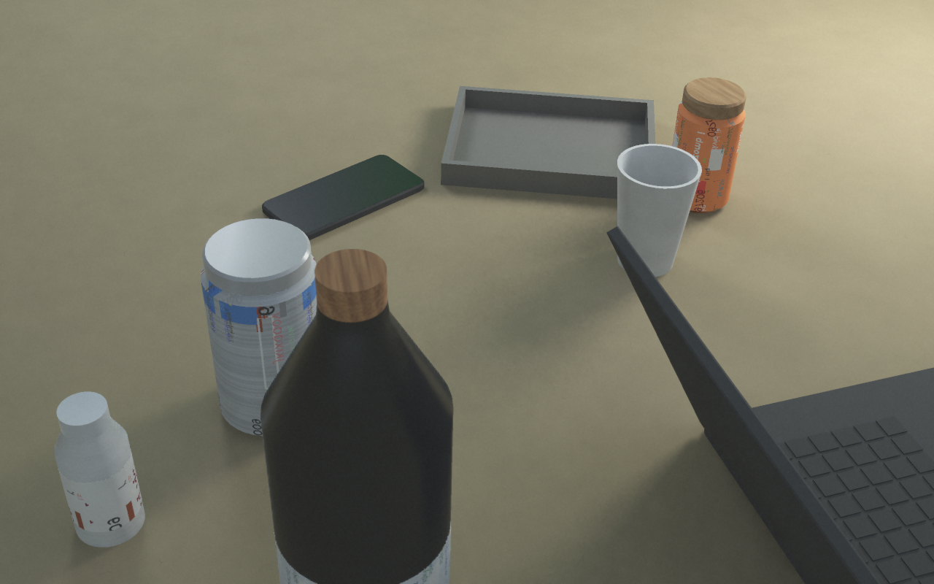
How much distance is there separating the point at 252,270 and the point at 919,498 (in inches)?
18.80

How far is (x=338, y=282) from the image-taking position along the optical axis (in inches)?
18.44

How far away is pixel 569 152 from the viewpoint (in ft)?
3.763

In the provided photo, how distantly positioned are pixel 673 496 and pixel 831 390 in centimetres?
16.7

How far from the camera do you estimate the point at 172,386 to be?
2.853ft

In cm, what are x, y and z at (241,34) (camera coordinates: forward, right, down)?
(134.6, -26.5, -30.3)

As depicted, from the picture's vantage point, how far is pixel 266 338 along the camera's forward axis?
2.515 ft

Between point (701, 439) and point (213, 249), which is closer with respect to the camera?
point (213, 249)

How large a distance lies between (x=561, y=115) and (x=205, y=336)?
0.479 meters

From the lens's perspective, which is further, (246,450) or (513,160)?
(513,160)

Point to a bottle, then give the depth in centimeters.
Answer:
(97, 471), 70.6 centimeters

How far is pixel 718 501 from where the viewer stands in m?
0.791

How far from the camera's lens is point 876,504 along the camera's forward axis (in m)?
0.776

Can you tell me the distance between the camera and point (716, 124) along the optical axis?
1010 millimetres

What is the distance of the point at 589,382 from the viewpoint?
0.884 metres

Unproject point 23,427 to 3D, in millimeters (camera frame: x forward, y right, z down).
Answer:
(832, -323, 98)

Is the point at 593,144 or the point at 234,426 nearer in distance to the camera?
the point at 234,426

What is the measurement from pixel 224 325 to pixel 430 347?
19.9cm
